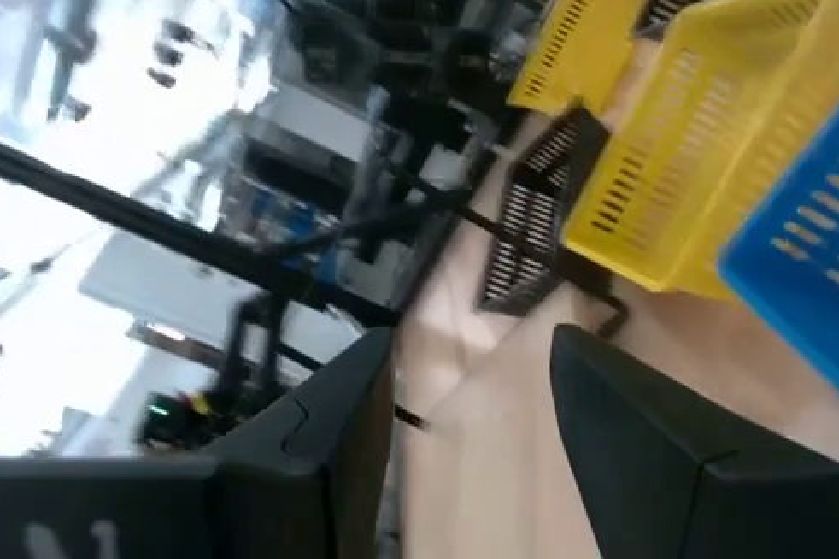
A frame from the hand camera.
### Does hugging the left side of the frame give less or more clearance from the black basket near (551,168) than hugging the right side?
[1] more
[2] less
1

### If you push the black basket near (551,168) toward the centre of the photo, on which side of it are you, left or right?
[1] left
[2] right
2

